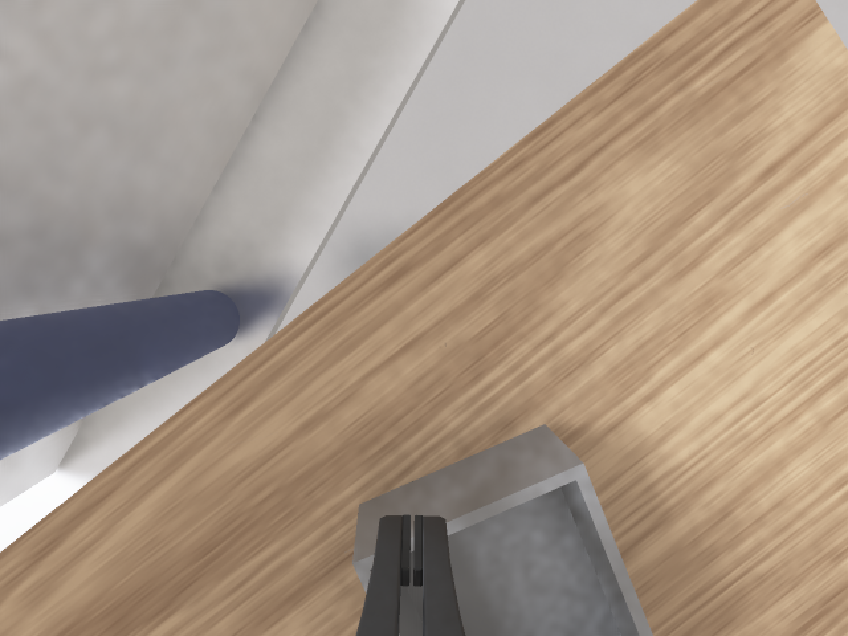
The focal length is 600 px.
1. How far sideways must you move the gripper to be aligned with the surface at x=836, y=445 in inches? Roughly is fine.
right by 6 inches
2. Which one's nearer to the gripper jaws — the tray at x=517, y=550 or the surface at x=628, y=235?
the tray at x=517, y=550
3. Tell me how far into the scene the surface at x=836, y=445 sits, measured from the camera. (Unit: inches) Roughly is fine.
about 9 inches
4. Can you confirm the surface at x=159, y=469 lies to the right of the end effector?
no
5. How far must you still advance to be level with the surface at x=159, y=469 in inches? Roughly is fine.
about 2 inches
